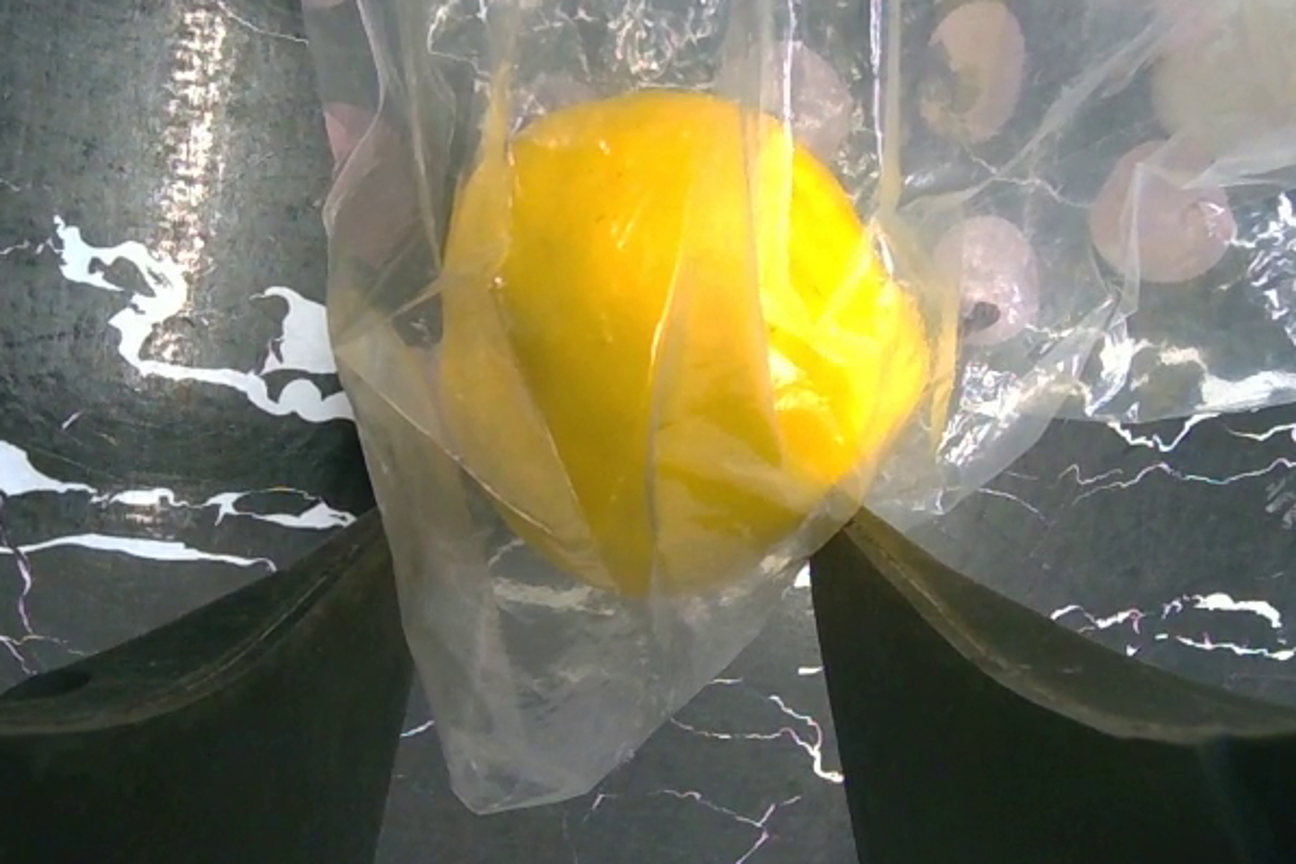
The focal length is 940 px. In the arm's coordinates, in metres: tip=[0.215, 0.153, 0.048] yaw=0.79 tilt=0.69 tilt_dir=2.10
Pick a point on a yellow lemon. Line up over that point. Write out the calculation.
Yellow lemon: at (687, 335)
Spot straight below the gripper: (617, 509)
Offset right in the image ≈ 0.004 m
Offset up in the image ≈ 0.030 m
Image right, in the arm's axes = (cos(yaw), sin(yaw)) = (cos(0.79), sin(0.79)) = (0.704, 0.710)
Image up, in the arm's axes = (-sin(yaw), cos(yaw)) = (-0.710, 0.704)
Move = offset right * image right + offset up * image up = 0.004 * (0.704, 0.710) + 0.030 * (-0.710, 0.704) = (-0.018, 0.024) m
New position = tip + move = (0.215, 0.153) + (-0.018, 0.024) = (0.197, 0.177) m
Distance to move = sqrt((-0.018)^2 + 0.024^2) = 0.030 m
Lined up already (within 0.02 m)? 0.030 >= 0.02, so no
